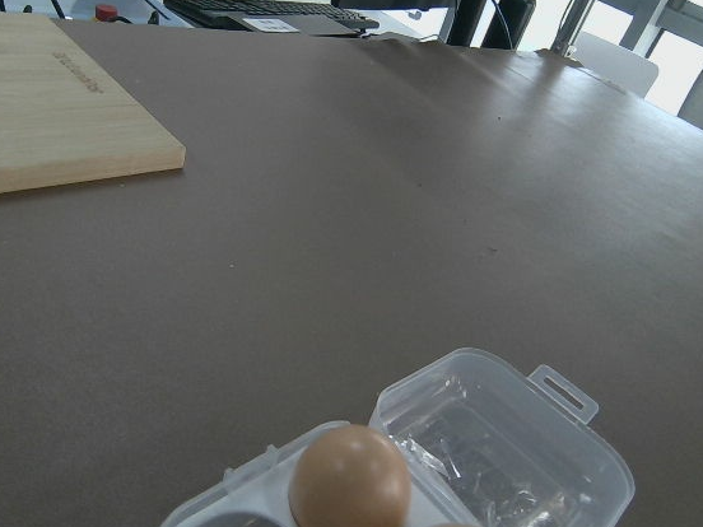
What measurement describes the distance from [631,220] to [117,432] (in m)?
0.524

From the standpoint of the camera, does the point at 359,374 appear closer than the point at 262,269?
Yes

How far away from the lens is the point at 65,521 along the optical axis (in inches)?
8.21

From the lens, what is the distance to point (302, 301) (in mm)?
345

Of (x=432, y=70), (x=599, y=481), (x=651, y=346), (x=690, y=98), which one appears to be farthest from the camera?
(x=690, y=98)

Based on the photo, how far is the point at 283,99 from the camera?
22.73 inches

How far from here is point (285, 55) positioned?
68.9 centimetres

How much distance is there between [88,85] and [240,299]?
9.10 inches

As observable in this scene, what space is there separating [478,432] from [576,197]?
0.374 metres

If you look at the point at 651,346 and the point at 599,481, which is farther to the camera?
the point at 651,346

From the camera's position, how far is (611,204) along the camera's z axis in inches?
24.18

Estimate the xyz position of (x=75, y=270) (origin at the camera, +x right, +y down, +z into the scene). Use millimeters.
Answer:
(-144, 4, 309)

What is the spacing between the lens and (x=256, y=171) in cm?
45.0

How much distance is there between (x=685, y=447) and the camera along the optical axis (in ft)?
1.112

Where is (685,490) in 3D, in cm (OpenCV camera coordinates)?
(17.7, 12.0, 31.1)

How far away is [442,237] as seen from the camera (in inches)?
17.84

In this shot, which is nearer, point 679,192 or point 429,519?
point 429,519

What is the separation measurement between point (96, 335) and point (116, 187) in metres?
0.133

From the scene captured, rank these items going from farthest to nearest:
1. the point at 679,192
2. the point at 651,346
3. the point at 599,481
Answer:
1. the point at 679,192
2. the point at 651,346
3. the point at 599,481

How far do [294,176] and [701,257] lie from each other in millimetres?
401

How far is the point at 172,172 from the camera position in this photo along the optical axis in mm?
415

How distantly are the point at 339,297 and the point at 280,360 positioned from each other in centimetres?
6.9

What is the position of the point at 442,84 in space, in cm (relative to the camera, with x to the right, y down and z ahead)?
(11.9, -23.5, 78.1)
